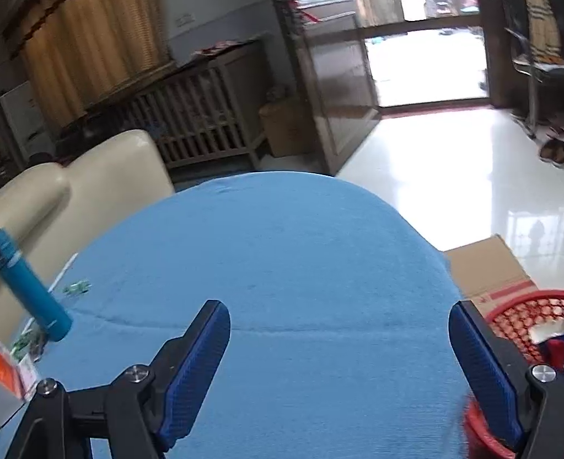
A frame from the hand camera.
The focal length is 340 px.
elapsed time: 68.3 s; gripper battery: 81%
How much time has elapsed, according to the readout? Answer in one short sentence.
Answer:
The elapsed time is 68.3 s.
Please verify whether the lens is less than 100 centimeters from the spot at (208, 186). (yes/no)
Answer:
Yes.
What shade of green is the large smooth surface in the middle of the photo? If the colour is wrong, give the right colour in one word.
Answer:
Blue
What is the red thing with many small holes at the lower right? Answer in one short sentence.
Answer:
It is a red plastic basket.
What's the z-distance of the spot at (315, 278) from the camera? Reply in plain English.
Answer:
Estimated at 44.0 centimeters.
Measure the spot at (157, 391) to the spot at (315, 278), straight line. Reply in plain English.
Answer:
Just about 37.4 centimeters.
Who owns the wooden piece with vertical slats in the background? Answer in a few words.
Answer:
Can't tell from the photo.
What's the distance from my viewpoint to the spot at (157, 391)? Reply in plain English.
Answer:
Approximately 7.4 centimeters.
